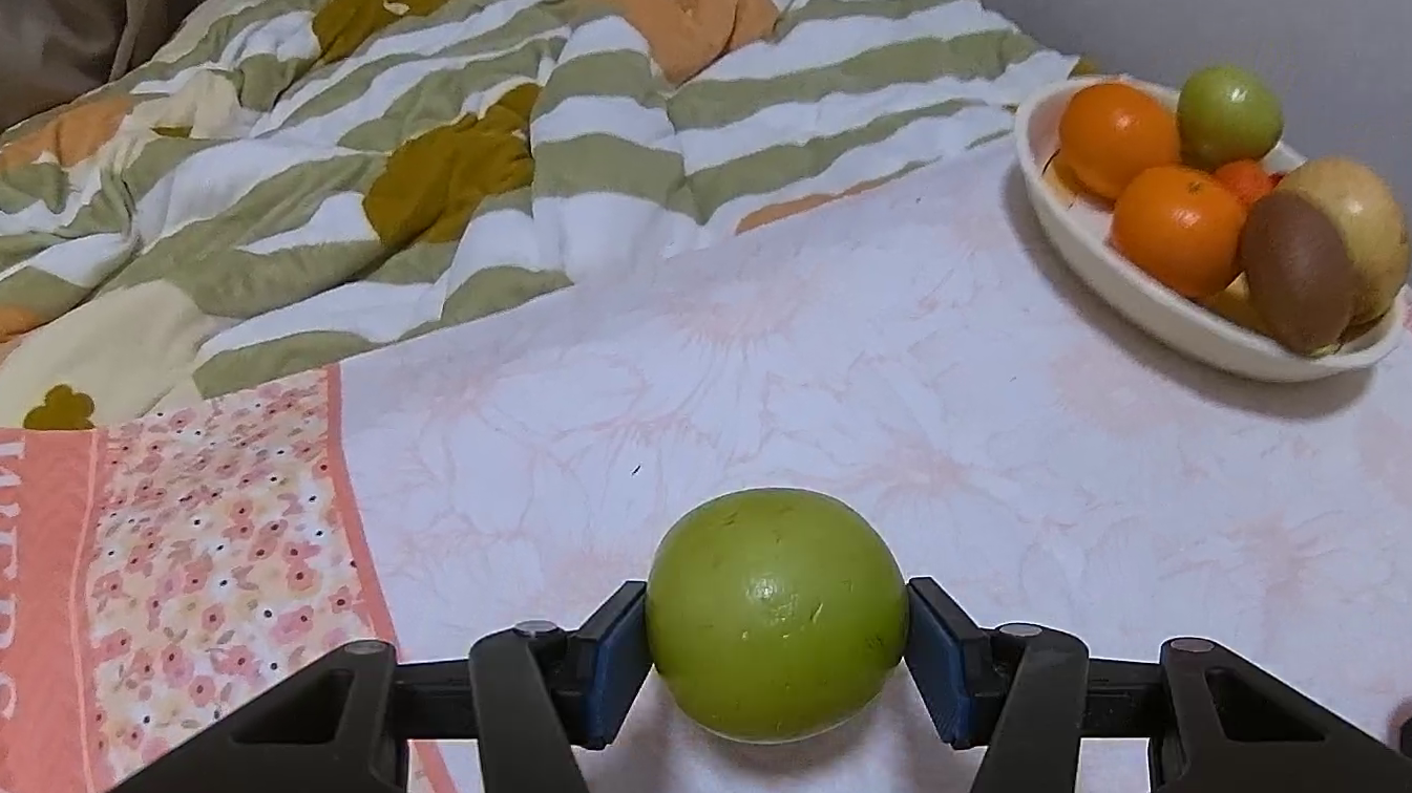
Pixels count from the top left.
1. Camera distance of the green round fruit? Give it in cm.
Approximately 12.8 cm
2. Looking at the picture, what's the actual width of the green round fruit? Give it in cm.
Approximately 4.7 cm
3. Give me the depth of the rumpled green-striped quilt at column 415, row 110. Give it in cm.
Approximately 66.3 cm
